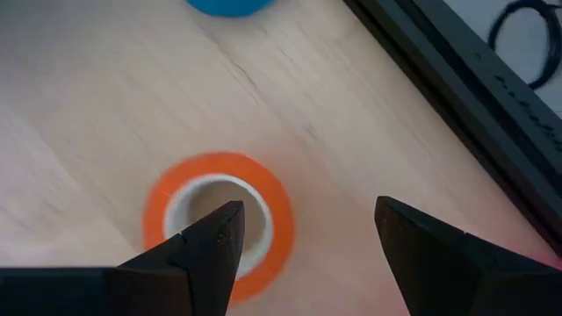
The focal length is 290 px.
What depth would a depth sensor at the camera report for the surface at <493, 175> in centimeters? 14.0
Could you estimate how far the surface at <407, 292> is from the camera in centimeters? 8.5
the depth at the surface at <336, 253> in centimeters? 13.8
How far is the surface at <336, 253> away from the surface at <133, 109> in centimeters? 12.1
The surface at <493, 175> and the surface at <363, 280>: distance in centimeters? 8.3
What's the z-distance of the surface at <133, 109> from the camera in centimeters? 13.7
